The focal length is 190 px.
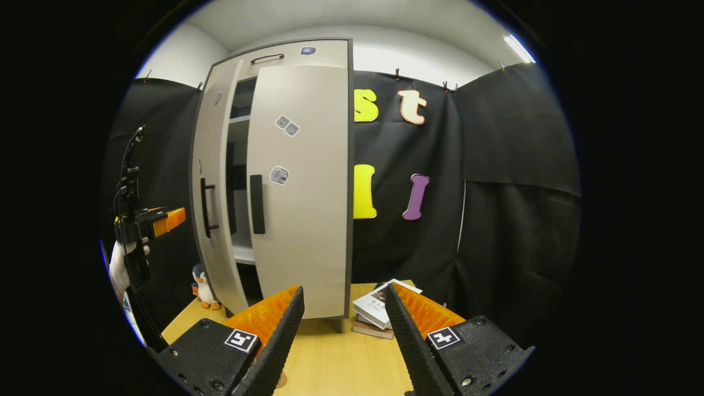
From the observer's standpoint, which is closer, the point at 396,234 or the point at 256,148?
the point at 256,148

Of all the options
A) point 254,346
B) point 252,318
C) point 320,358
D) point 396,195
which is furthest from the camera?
point 396,195

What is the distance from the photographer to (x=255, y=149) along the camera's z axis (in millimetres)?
420

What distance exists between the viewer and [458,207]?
104.6 centimetres

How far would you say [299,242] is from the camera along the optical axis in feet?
1.523

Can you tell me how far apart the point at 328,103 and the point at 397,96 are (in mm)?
779

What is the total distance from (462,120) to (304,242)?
121.7 cm

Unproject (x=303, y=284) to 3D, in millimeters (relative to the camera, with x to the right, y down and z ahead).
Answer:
(-135, 274, 479)

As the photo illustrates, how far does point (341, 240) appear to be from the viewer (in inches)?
18.87

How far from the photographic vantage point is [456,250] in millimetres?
1077

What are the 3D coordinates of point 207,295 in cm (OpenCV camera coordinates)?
(-60.9, 44.2, 52.0)

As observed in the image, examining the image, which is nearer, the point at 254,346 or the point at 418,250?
the point at 254,346

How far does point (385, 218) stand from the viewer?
1046 millimetres

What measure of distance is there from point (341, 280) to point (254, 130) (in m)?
0.520

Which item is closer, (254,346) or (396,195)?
(254,346)

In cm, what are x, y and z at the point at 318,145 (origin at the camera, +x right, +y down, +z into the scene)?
(-7.7, -14.5, 44.4)

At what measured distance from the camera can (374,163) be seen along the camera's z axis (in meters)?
1.007

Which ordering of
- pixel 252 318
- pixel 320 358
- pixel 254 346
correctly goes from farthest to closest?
pixel 320 358 → pixel 252 318 → pixel 254 346

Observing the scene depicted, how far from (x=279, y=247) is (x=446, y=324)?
18.11 inches

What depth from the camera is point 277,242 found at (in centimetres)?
45.6

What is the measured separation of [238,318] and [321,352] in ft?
1.895

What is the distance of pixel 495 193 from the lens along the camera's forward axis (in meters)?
0.793

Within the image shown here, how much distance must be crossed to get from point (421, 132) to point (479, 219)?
25.82 inches
